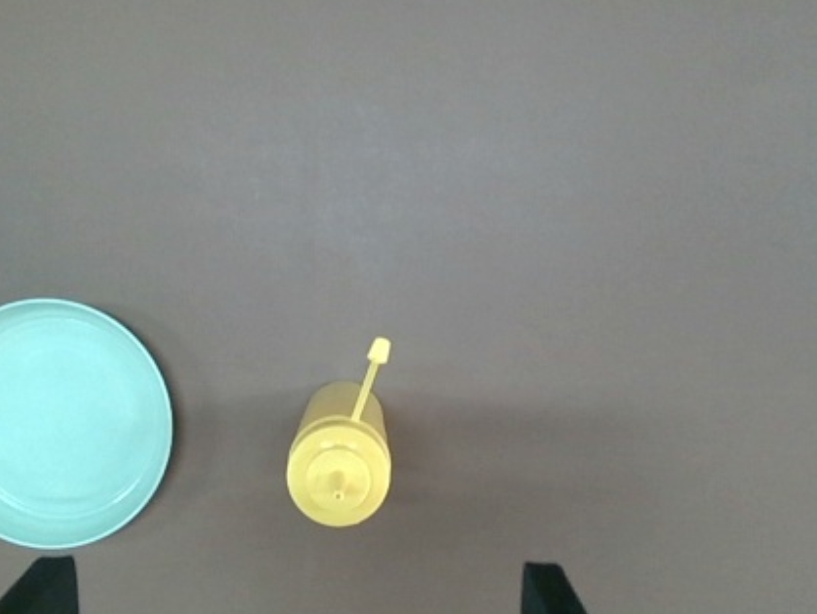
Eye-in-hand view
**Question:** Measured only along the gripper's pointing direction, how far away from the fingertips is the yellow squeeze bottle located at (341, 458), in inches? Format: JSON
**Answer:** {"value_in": 10.6}

